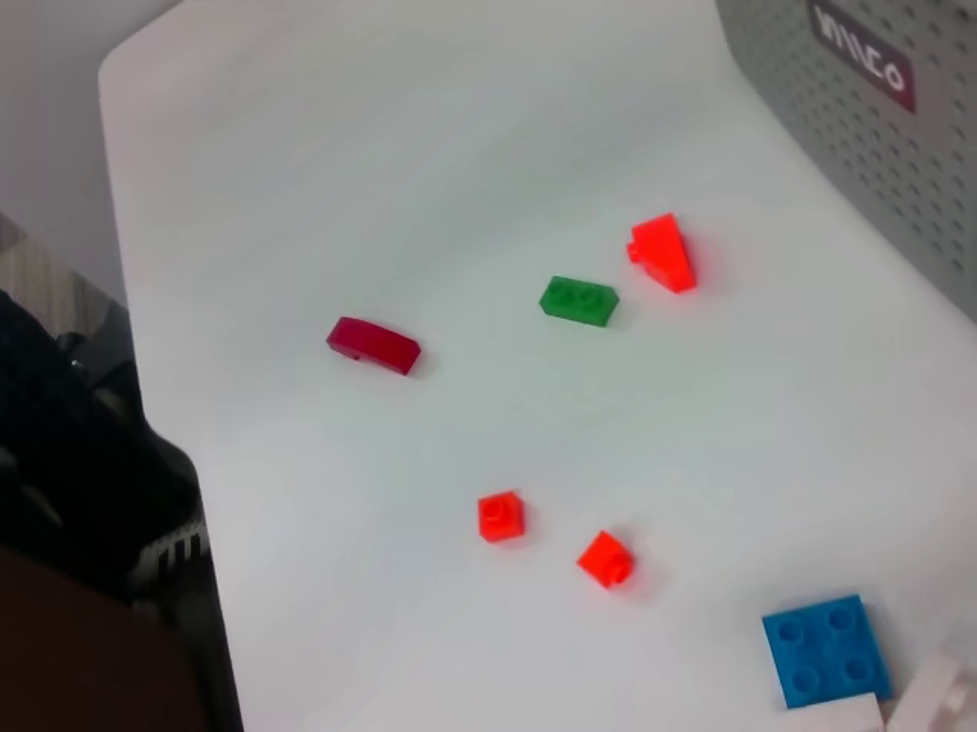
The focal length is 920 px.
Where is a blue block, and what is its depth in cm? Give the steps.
Location: (822, 644)
Opposite edges: (777, 670), (877, 645)
Apparent size = √((877 − 777)² + (670 − 645)²) = 103 px
True size ≈ 3.0 cm
Depth = focal length × true size ÷ apparent size = 920 × 3.0 ÷ 103 = 26.8 cm
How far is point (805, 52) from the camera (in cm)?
32.7
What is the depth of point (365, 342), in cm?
43.7
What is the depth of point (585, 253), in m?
0.43
